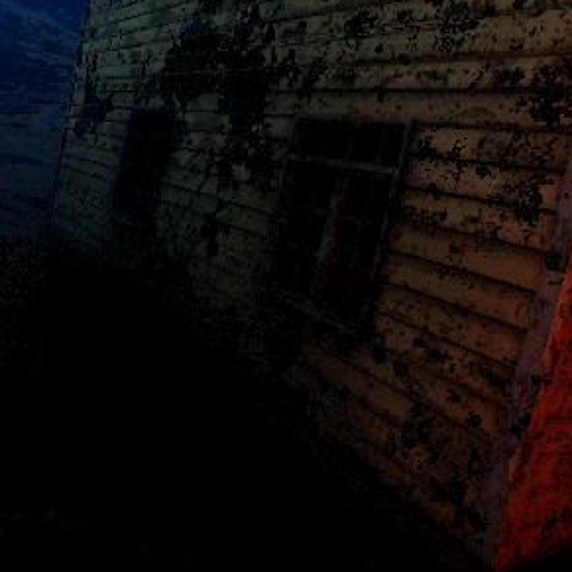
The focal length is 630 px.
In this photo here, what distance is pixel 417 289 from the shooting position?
156 inches

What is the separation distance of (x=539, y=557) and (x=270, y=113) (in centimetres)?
399

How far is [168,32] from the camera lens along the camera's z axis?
25.4 feet

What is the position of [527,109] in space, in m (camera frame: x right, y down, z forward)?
(1.34, -0.99, 3.42)

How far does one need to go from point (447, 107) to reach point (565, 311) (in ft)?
4.93

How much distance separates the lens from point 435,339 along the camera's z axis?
3841mm

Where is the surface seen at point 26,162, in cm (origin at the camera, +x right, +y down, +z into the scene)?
(-791, -382, 1919)

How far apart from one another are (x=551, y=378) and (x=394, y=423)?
111 cm

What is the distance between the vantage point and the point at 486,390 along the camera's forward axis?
11.5 ft

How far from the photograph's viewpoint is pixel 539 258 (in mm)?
3303

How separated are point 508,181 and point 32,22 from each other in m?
36.7

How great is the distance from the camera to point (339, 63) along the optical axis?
4850mm

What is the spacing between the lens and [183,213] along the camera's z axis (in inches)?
271

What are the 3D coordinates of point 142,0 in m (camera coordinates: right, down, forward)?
(-2.00, -4.00, 8.63)

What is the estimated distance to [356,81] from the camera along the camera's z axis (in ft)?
15.2

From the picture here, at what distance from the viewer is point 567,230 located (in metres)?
3.16
